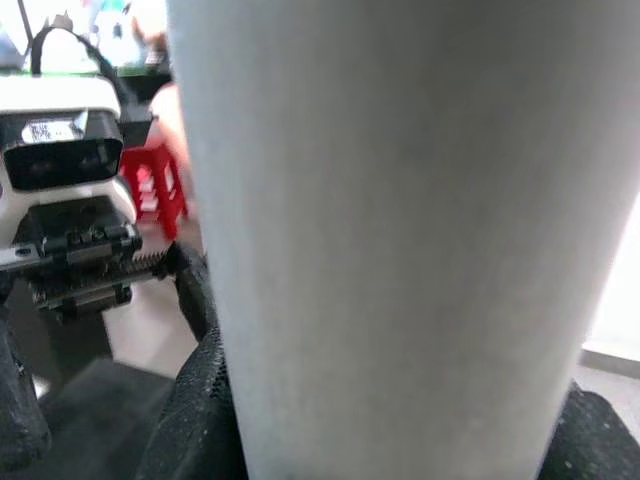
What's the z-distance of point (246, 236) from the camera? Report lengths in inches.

2.0

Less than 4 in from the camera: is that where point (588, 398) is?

Yes.

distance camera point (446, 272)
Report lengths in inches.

1.8

